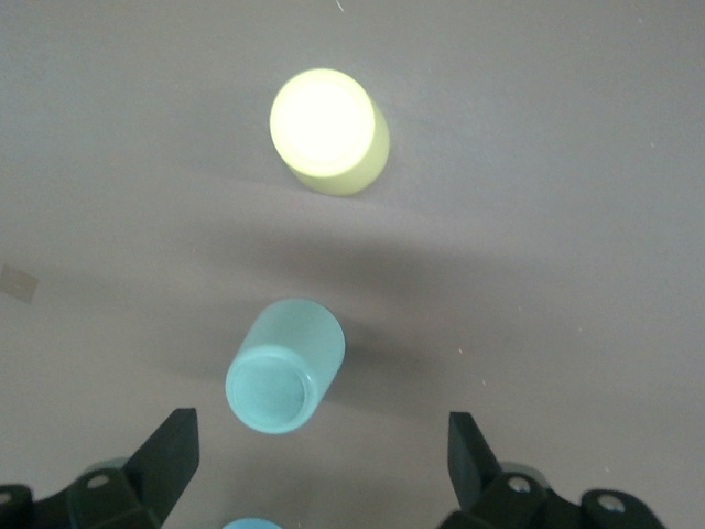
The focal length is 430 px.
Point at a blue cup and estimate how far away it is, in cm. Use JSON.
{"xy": [284, 366], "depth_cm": 24.8}
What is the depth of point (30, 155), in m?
0.32
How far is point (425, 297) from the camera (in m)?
0.32
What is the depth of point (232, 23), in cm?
29.6
